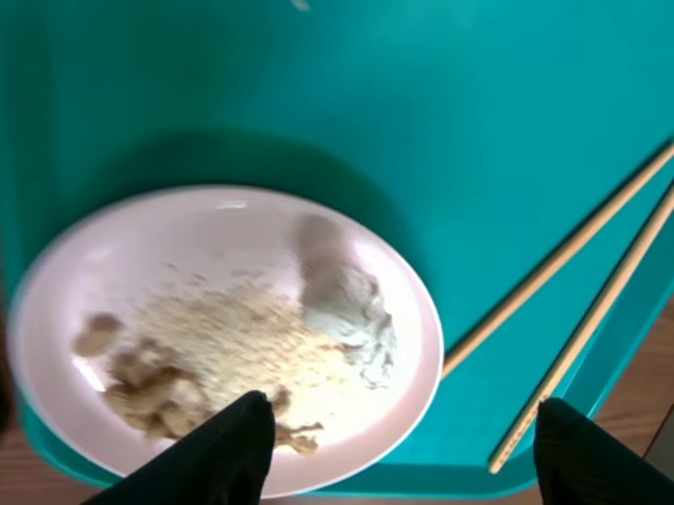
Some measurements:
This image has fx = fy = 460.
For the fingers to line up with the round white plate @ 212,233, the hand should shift 80 millimetres left.
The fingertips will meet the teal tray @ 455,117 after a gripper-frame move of 21 millimetres right, 40 millimetres up and 124 millimetres forward.
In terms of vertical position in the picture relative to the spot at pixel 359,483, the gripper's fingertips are further up.
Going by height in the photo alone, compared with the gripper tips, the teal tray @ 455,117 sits higher.
